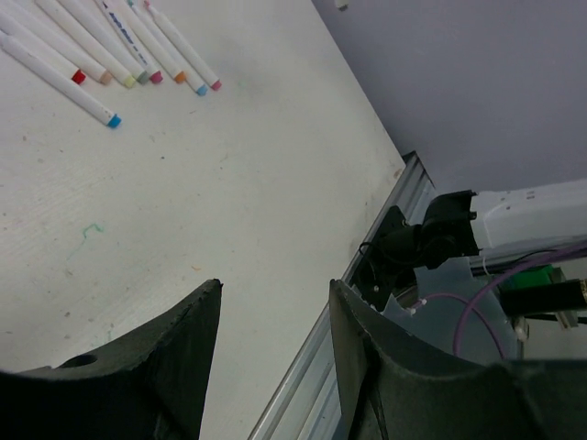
From the camera's viewpoint, is the point at (208, 330) closer in than the point at (33, 201)? Answer: Yes.
Going by depth from the camera, is the point at (279, 188) the nearer one relative to the point at (262, 378)? Answer: No.
How far is the point at (205, 114) from me, looking through this camera? A rough figure will do. Answer: 16 inches, roughly.
